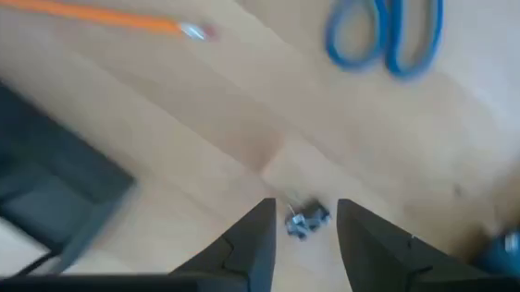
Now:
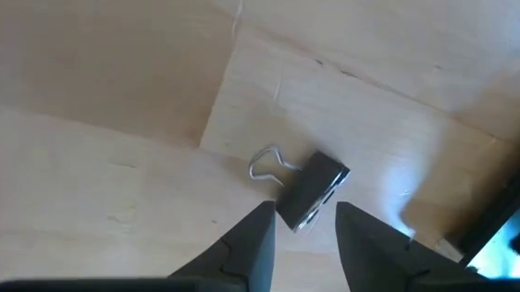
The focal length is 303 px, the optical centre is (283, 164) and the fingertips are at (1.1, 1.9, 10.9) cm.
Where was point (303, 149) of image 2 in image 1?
[308, 196]
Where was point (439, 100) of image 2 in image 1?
[394, 197]
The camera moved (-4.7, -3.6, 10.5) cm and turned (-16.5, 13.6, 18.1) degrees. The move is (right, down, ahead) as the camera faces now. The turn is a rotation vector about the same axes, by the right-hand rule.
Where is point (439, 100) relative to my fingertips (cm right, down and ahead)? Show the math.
Same point in image 1: (394, 197)
Lens distortion: small
Corrected for the turn = (394, 197) rotated by (16.5, -13.6, -18.1) degrees = (311, 87)
Parallax in x = 311 - 439 = -128 px
Pixels from centre = 311 - 283 = 28 px
Depth = (focal length * move right - pixels from centre * move ahead) / parallax = (303 * (-4.7) - 28 * 10.5) / (-128) = (-1424.1 - 294) / (-128) = -1718.1 / (-128) = 13.4 cm
Right of the camera = (x - centre x) * depth / focal length = (439 - 283) * 13.4 / 303 = 6.9 cm
Down from the camera = (y - centre y) * depth / focal length = (100 - 164) * 13.4 / 303 = -2.8 cm
From the fingertips = (right, down, depth) - fingertips = (6.9, -2.8, 13.4) - (1.1, 1.9, 10.9) = (5.8, -4.7, 2.5) cm
Between the fingers? no
